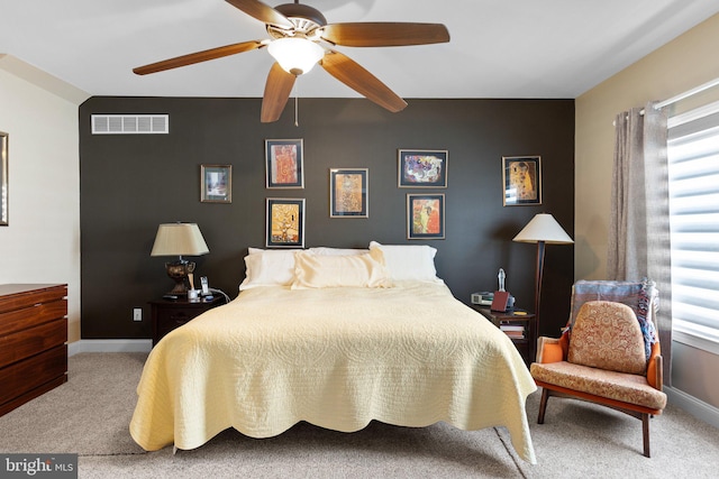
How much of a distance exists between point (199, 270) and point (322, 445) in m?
2.46

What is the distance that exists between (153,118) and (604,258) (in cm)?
469

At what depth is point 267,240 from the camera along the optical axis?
3969 mm

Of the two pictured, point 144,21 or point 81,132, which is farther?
point 81,132

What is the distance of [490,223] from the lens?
4.00m

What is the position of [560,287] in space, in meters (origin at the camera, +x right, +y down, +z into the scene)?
(2.13, 0.51, 4.00)

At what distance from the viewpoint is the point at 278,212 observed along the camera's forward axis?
13.0 feet

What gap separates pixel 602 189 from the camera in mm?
3566

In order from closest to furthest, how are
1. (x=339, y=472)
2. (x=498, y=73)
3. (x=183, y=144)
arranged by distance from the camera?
1. (x=339, y=472)
2. (x=498, y=73)
3. (x=183, y=144)

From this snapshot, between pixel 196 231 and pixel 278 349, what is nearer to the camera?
pixel 278 349

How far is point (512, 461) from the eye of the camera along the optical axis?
203 centimetres

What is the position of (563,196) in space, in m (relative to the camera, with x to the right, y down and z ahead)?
(2.15, -0.45, 3.98)

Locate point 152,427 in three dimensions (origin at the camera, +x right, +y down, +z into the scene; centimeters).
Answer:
(-111, 101, 201)

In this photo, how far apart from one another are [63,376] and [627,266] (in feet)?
15.2

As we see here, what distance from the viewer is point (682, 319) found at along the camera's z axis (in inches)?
108

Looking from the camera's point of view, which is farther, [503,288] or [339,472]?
[503,288]

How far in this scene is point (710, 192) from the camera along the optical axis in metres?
2.55

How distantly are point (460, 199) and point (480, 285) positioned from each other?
94 centimetres

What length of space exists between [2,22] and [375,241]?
331 centimetres

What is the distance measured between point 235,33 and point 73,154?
246cm

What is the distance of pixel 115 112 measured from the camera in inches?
155

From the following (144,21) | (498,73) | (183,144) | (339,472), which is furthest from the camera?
(183,144)

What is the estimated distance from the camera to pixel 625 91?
3256 mm
